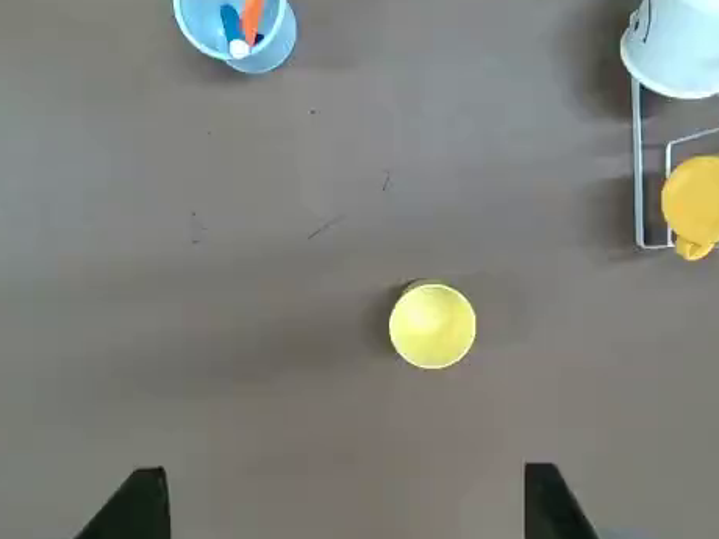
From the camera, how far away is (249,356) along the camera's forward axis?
0.64 m

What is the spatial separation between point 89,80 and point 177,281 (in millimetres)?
213

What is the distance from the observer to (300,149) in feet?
1.94

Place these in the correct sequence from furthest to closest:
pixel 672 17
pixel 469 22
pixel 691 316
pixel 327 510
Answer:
pixel 327 510 > pixel 691 316 > pixel 469 22 > pixel 672 17

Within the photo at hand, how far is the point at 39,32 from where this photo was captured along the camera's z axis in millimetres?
584

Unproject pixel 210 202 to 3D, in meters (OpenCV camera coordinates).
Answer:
(-0.148, -0.067, 0.607)

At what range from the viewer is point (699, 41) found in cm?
42.4

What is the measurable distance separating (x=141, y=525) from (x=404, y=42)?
0.52 m

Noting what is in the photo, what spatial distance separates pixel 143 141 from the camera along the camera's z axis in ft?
1.97

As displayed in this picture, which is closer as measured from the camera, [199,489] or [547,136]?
[547,136]

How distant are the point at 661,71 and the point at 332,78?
29.0 cm

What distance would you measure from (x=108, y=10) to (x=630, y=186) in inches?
20.90

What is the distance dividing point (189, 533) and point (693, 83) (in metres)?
0.66

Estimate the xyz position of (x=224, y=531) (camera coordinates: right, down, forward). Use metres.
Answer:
(-0.148, 0.287, 0.673)

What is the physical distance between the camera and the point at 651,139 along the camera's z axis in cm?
56.8

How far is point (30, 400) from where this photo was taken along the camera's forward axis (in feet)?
2.15

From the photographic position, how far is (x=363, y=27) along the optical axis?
22.30 inches

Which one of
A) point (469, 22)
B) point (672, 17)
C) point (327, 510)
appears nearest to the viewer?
point (672, 17)

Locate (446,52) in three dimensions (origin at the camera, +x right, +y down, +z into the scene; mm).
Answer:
(82, -207, 566)

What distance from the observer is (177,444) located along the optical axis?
65.7 cm

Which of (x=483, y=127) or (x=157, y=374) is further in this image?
(x=157, y=374)

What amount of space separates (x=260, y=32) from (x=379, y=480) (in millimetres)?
465

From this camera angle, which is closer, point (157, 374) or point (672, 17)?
point (672, 17)
